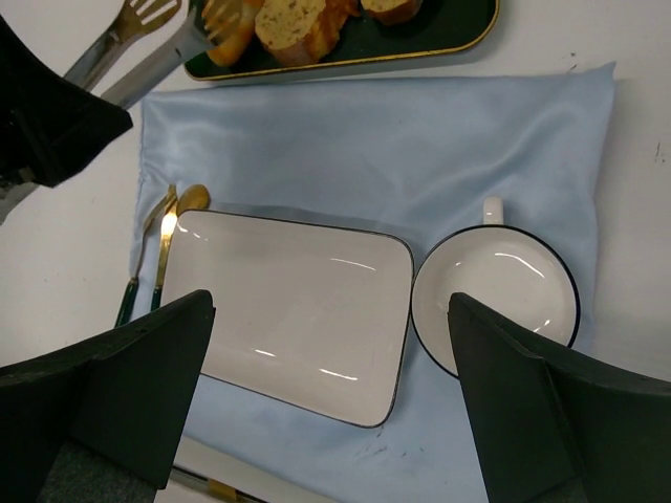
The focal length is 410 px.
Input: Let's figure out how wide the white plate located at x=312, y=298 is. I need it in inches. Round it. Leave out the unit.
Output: 6
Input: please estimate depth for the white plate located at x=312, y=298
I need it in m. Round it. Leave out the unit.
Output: 0.35
